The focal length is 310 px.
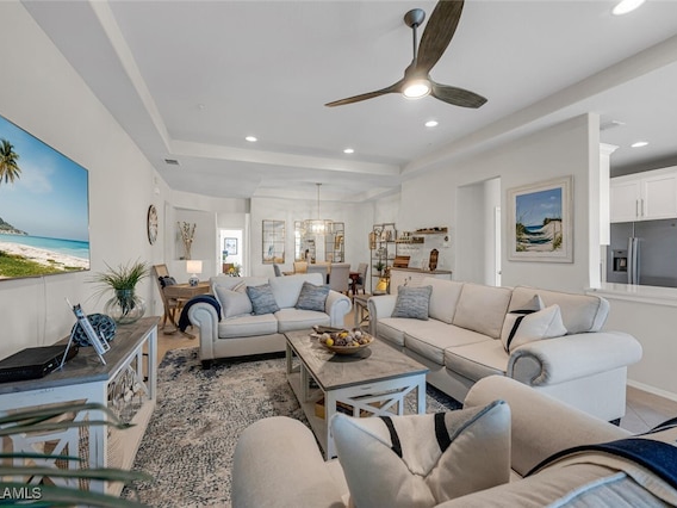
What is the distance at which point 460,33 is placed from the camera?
2.20 metres

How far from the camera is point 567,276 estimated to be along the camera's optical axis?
332 centimetres

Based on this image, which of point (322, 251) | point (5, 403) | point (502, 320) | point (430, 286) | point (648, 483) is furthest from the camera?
point (322, 251)

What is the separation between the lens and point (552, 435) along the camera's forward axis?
1051 mm

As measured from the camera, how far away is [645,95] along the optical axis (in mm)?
2733

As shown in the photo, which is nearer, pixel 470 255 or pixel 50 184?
pixel 50 184

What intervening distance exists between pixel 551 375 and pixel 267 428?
172 cm

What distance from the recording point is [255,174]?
5.54m

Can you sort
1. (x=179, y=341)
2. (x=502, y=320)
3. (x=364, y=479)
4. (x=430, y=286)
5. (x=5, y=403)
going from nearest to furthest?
1. (x=364, y=479)
2. (x=5, y=403)
3. (x=502, y=320)
4. (x=430, y=286)
5. (x=179, y=341)

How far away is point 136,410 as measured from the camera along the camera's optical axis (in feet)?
7.49

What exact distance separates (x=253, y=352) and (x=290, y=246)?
16.6 ft

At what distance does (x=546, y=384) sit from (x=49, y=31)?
12.0 feet

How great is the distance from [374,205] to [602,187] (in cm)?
560

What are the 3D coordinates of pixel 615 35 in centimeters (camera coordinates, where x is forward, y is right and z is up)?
(221, 197, 155)

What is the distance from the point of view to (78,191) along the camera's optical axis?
7.03 feet

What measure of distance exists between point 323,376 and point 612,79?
333 centimetres

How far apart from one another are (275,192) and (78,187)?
5849 millimetres

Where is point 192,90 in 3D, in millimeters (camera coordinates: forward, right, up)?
(2949, -1366, 1536)

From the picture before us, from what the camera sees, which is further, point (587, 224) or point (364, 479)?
point (587, 224)

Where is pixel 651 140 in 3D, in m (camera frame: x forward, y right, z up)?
(3.82, 3.85, 1.40)

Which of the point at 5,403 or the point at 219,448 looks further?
the point at 219,448

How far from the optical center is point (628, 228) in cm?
450

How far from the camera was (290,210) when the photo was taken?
8.39 meters
